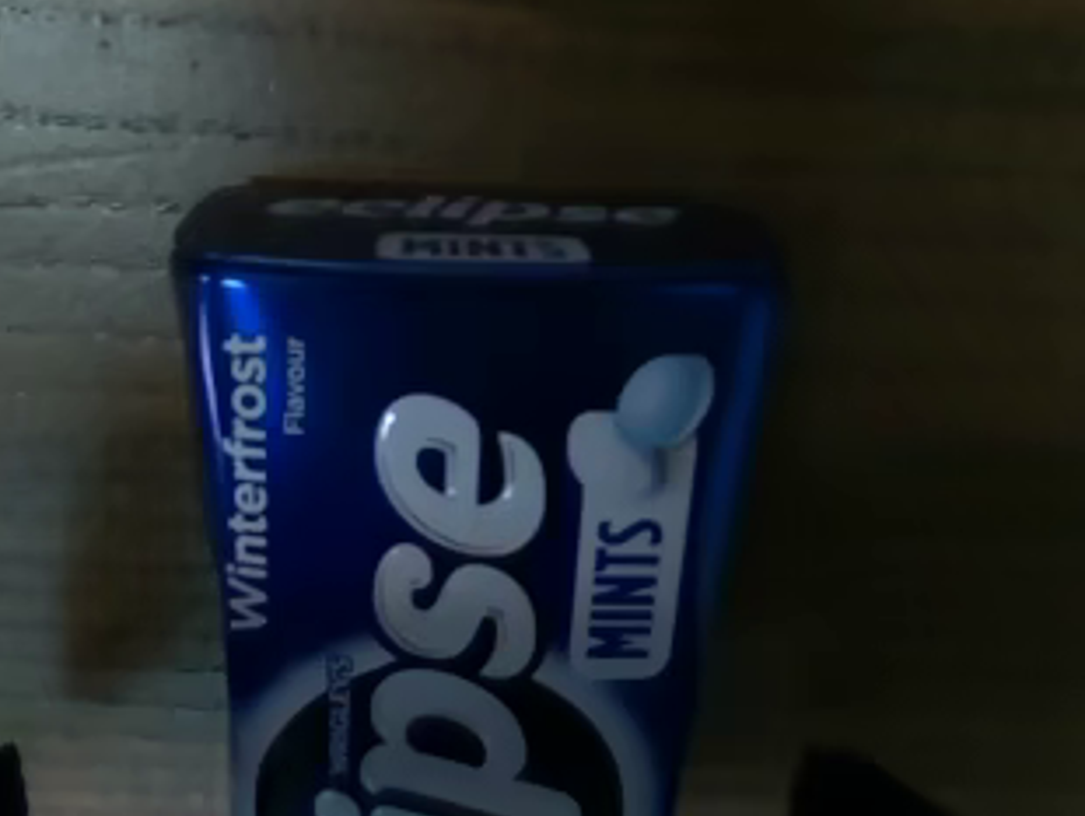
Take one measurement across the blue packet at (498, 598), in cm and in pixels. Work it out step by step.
True span ≈ 3.3 cm
Edge pixels: (222, 598), (715, 598)
Span in the image = 715 − 222 = 493 px
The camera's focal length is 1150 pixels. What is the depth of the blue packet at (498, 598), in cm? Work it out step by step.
Distance = focal length × true span ÷ span in the image = 1150 × 3.3 ÷ 493 = 7.7 cm
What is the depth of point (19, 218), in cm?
9.0
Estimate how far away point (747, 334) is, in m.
0.070
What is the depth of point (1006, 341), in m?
0.093
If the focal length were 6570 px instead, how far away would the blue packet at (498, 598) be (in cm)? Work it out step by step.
Distance = focal length × true span ÷ span in the image = 6570 × 3.3 ÷ 493 = 44.0 cm
